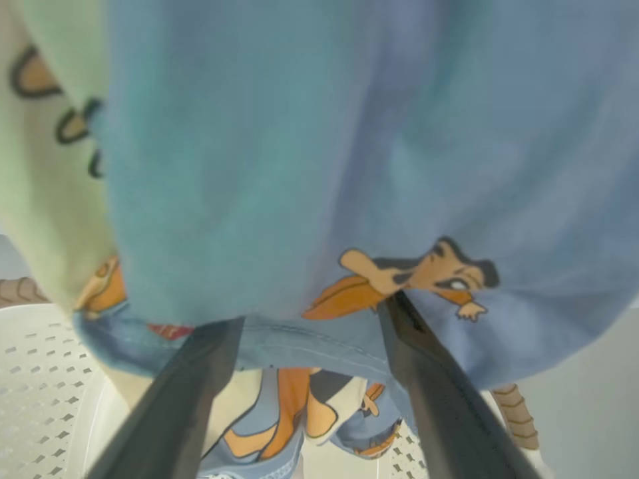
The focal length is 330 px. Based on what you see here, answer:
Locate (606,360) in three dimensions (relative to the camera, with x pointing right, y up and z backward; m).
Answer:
(0.282, -0.120, -0.312)

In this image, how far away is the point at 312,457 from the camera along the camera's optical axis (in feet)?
0.846

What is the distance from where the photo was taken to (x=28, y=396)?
199 millimetres

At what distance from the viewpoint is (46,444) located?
21.9 cm

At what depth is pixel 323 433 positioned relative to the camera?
0.153 metres

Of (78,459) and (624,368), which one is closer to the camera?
(78,459)

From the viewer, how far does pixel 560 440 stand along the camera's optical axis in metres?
0.287

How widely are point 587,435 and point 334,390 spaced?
1.024 ft

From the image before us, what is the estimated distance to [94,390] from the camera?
249mm

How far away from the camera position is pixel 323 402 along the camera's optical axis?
139mm

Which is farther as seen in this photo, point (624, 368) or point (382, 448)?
point (624, 368)

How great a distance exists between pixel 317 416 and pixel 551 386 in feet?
0.892

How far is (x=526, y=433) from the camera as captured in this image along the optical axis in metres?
0.147

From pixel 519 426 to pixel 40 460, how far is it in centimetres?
29.8

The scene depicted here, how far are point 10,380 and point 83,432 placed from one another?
9.1cm

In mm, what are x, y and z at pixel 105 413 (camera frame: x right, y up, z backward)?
(-167, -136, -252)

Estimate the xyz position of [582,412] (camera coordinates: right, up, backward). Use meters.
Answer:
(0.245, -0.162, -0.296)

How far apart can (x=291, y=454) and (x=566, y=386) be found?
28.7 centimetres

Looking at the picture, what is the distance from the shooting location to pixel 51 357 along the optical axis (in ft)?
0.657
